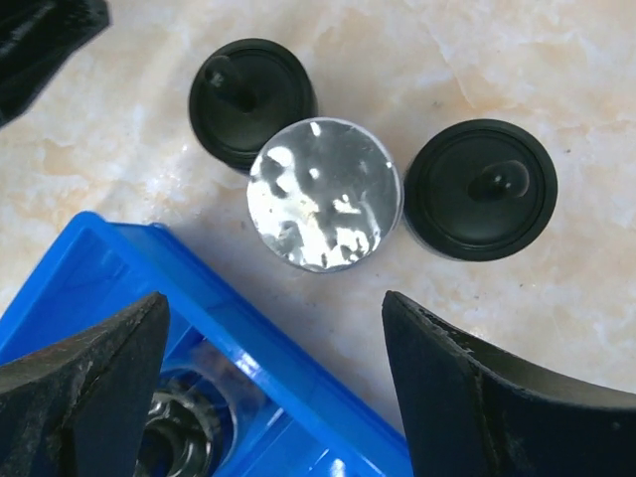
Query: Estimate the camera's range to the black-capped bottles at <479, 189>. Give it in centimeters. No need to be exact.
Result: I'd say 17 cm.
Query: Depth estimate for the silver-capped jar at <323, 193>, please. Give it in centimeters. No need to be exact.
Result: Depth: 16 cm.
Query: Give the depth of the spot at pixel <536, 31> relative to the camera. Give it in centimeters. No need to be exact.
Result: I'd estimate 29 cm.
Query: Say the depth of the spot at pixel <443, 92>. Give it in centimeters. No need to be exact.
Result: I'd estimate 30 cm.
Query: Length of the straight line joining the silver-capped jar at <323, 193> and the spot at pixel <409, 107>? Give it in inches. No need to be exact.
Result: Looks like 7 in.
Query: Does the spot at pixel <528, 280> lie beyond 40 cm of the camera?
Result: nope
